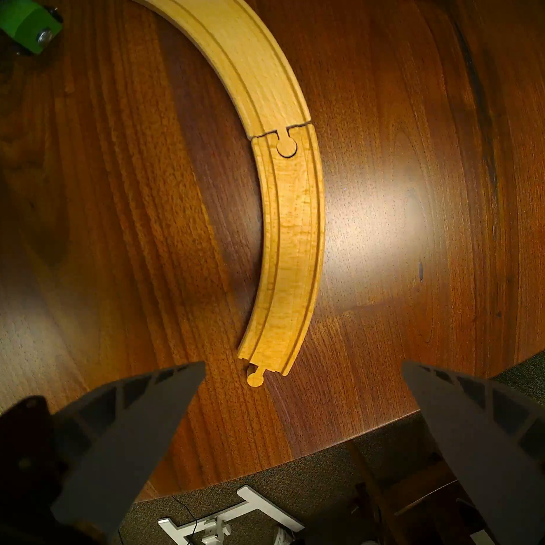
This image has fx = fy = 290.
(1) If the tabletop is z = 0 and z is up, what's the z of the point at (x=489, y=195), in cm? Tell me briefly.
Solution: Its height is 0.0 cm.
